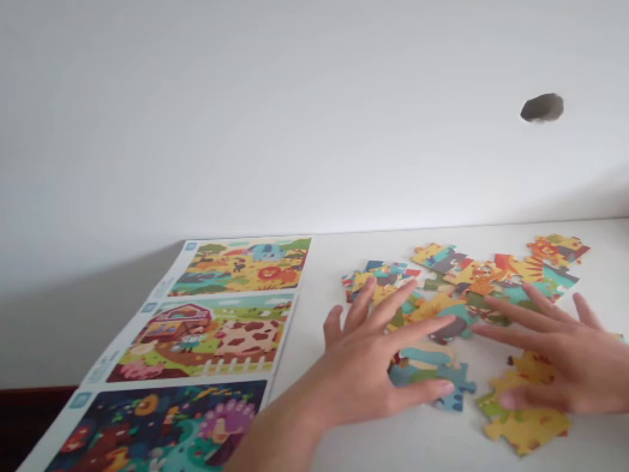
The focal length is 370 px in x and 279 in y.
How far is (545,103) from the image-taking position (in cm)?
32.9

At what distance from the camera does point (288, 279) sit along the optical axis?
0.488m

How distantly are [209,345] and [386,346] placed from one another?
0.200 m

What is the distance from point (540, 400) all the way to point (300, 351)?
22.4 cm

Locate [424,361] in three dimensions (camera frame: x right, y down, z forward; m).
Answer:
(0.101, 0.154, 0.341)

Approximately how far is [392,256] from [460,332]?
15.3 cm

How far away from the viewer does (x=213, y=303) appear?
48.2 cm

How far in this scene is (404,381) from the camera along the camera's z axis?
331 millimetres

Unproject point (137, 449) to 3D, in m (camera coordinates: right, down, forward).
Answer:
(-0.131, 0.224, 0.366)

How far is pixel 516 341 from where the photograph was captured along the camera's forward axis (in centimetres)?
29.7

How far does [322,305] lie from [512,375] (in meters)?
0.214

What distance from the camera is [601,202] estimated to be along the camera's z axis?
16.17 inches

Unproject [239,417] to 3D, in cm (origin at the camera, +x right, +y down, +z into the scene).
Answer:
(-5.7, 20.0, 35.9)

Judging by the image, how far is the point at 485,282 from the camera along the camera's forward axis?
1.290 ft

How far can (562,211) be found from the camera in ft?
1.505

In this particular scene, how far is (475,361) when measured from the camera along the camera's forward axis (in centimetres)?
33.0
